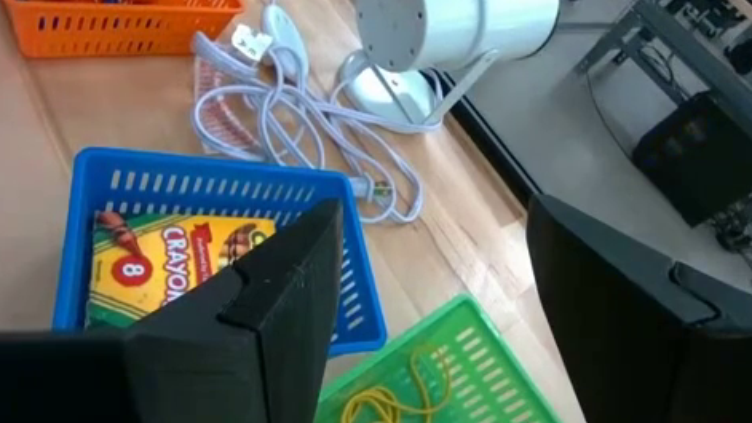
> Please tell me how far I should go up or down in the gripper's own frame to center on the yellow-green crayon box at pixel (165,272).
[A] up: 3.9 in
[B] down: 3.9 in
[B] down: 3.9 in
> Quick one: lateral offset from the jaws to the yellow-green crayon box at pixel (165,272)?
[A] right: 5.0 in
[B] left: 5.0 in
[B] left: 5.0 in
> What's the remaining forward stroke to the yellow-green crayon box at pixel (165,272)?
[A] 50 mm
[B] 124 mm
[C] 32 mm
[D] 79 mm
[B] 124 mm
